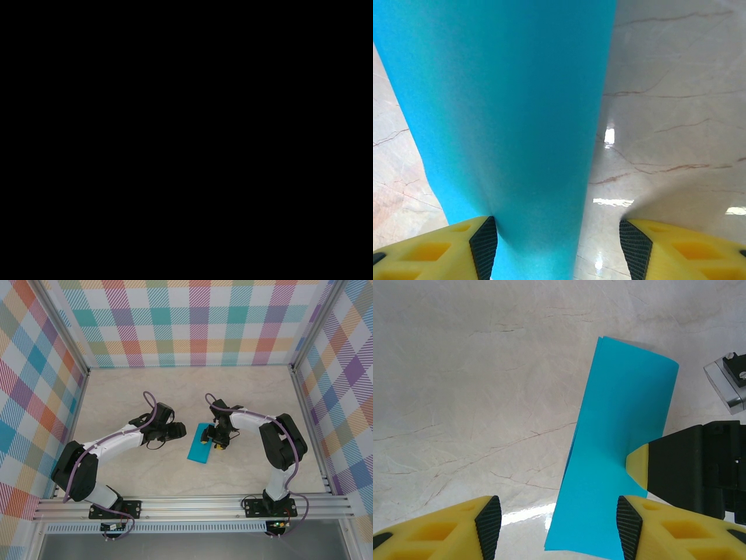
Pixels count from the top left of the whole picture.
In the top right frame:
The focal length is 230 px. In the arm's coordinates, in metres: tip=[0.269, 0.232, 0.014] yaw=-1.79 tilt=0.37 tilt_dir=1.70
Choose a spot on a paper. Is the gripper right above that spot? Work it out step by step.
Paper: at (508, 116)
Going straight down, the gripper lands at: (560, 227)
Error right in the picture ≈ -0.017 m
Error up in the picture ≈ 0.047 m
Picture right, in the arm's axes = (cos(yaw), sin(yaw)) = (cos(-1.79), sin(-1.79)) = (-0.217, -0.976)
Picture up, in the arm's axes = (-sin(yaw), cos(yaw)) = (0.976, -0.217)
Move = error right × picture right + error up × picture up = -0.017 × (-0.217, -0.976) + 0.047 × (0.976, -0.217) = (0.050, 0.006) m
Target = tip + move = (0.269, 0.232) + (0.050, 0.006) = (0.319, 0.238) m
Length of the move = √(0.050² + 0.006²) = 0.050 m
Lined up (within 0.02 m)? 0.050 ≥ 0.02, so no
